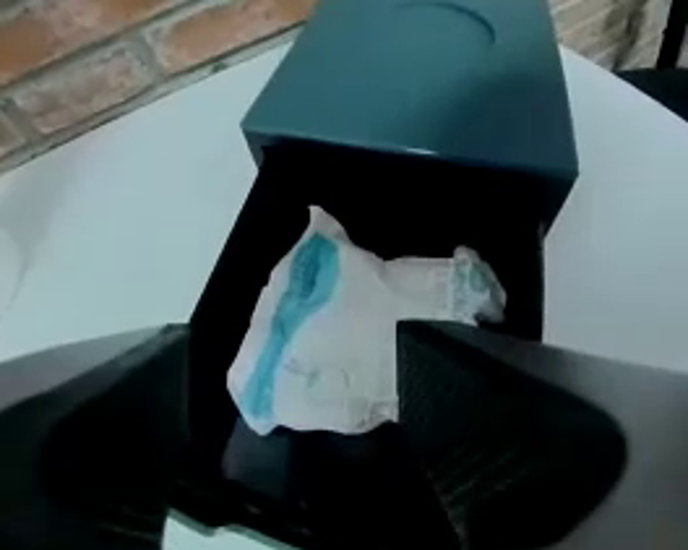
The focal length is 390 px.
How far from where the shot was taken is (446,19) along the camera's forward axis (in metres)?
0.199

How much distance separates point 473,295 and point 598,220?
0.331 ft

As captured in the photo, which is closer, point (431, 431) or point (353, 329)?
point (431, 431)

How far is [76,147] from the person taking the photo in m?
0.279

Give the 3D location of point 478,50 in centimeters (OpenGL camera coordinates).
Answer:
(7.6, 11.4, -18.4)

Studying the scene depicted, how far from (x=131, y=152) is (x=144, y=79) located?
6.9 centimetres

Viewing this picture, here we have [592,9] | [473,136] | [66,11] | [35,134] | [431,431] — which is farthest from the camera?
[592,9]

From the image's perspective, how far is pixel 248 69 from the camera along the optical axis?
0.309 meters

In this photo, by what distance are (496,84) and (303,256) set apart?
12.4 centimetres

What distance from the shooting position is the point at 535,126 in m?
0.159

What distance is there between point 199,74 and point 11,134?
17.7 cm

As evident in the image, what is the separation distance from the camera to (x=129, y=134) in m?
0.281

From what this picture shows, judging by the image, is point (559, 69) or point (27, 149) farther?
point (27, 149)

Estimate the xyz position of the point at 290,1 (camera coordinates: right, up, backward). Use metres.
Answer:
(-0.043, 0.238, -0.285)

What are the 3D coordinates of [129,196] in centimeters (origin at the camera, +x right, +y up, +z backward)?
(-15.3, 4.9, -25.2)

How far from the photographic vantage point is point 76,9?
0.200 meters

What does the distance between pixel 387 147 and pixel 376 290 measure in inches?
2.51

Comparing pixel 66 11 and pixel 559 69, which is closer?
pixel 559 69

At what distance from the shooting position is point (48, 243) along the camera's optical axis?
23.7 cm

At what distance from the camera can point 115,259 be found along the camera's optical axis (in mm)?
230

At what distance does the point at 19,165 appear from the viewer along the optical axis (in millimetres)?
274

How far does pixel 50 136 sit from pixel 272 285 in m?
0.265

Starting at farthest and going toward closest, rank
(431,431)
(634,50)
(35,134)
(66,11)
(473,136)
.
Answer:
(634,50) > (35,134) > (66,11) > (473,136) > (431,431)
